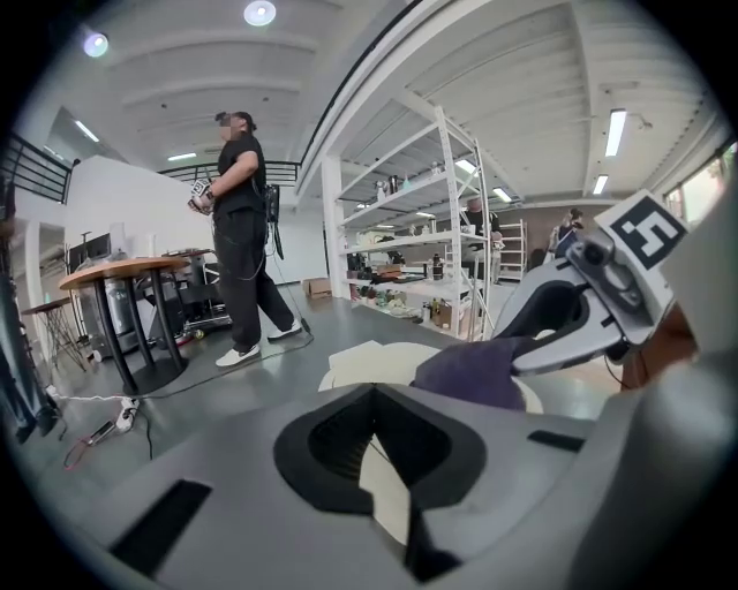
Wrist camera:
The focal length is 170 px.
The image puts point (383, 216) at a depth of 2.2m.
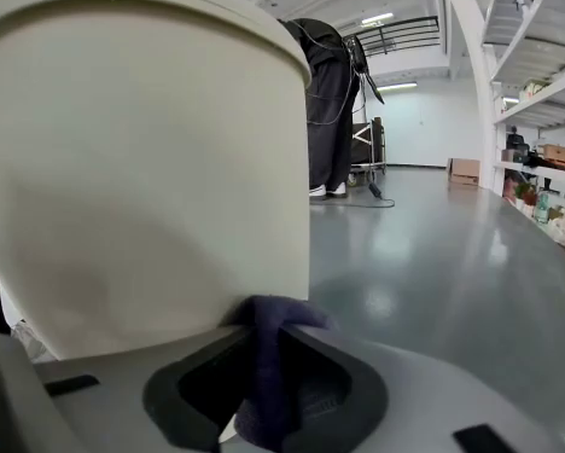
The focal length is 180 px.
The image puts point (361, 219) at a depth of 0.9m.
